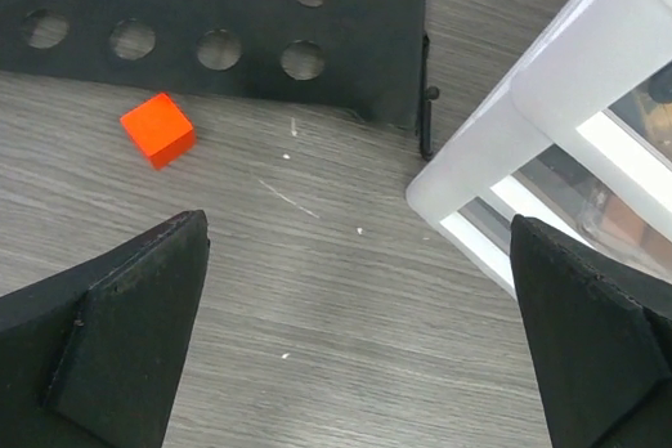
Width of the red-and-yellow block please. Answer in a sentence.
I'd put it at 2.6 cm.
